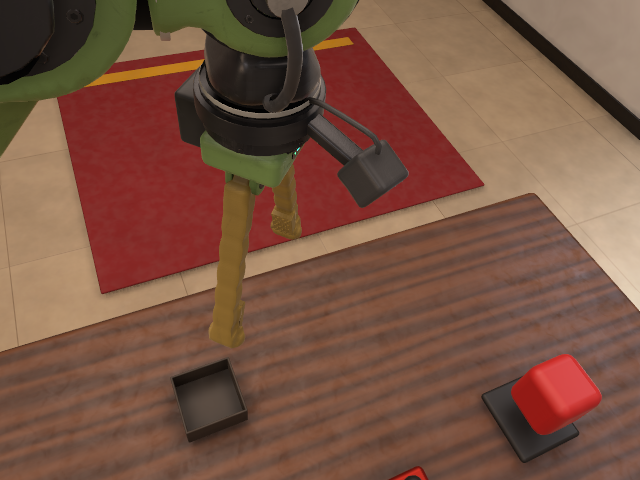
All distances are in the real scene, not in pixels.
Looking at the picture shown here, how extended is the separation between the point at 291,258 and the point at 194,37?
1.69 m

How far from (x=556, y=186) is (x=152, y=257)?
196.3 cm

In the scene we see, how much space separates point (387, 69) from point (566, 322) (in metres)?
2.24

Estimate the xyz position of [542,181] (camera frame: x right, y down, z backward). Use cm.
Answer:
(112.4, -29.5, -261.7)

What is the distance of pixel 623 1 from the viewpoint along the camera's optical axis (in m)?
2.79

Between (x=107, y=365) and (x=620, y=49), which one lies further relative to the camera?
(x=620, y=49)

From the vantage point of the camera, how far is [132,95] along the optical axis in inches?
105.09

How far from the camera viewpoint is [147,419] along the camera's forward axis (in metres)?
0.93

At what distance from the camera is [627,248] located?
2.40 m

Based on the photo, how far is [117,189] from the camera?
7.463 ft

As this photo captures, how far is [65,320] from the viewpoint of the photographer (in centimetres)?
189.3

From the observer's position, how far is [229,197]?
0.975 feet

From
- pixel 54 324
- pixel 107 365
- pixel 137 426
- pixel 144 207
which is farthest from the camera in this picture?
pixel 144 207

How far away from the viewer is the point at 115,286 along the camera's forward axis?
6.494 ft

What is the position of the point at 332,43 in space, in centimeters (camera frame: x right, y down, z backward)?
(7.6, -119.4, -314.8)

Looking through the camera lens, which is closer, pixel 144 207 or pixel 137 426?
pixel 137 426

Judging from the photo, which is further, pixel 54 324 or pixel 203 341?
pixel 54 324

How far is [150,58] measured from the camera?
2.88 meters

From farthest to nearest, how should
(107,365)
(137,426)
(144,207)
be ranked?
(144,207) > (107,365) > (137,426)

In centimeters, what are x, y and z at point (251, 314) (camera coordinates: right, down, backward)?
(-14.3, 15.6, -108.5)

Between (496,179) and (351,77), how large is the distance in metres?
1.01

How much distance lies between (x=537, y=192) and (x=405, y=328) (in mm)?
1765

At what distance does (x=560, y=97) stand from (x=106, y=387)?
301.8 centimetres
